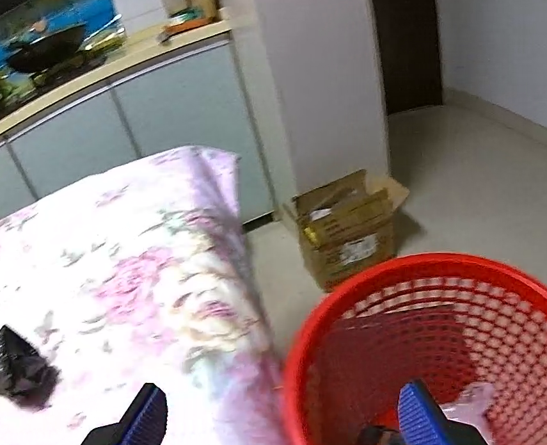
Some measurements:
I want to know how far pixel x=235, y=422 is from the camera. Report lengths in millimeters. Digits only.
183

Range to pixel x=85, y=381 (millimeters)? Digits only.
228

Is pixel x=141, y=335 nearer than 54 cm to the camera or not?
yes

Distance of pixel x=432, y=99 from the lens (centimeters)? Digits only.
220.1

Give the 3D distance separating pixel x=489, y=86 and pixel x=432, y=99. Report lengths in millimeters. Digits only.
399

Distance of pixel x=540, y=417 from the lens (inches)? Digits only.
8.5

